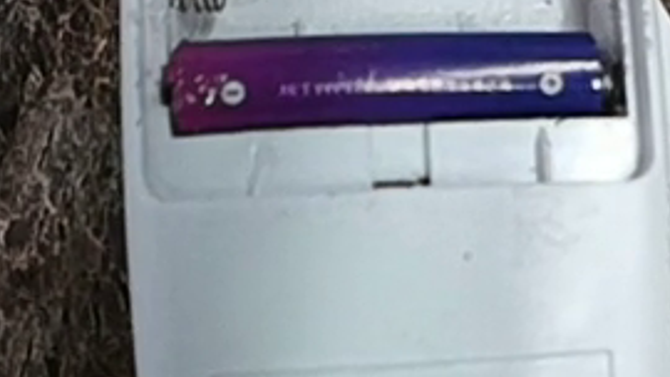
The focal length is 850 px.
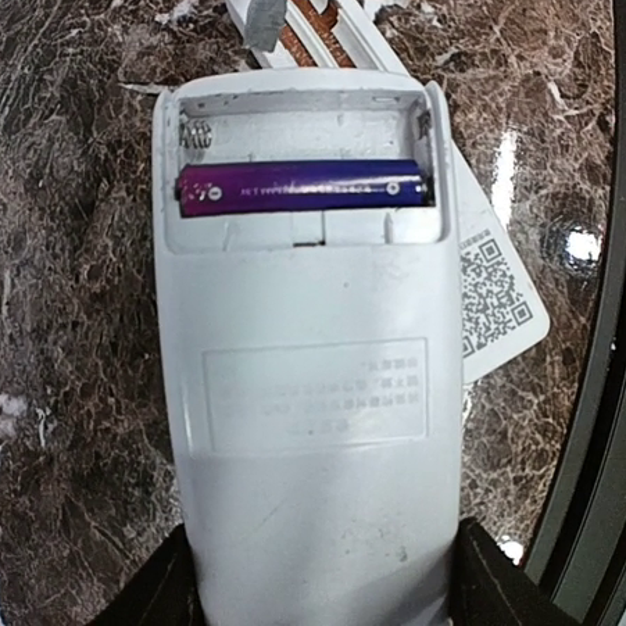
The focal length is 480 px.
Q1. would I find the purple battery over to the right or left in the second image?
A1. left

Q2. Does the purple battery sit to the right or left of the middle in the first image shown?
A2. left

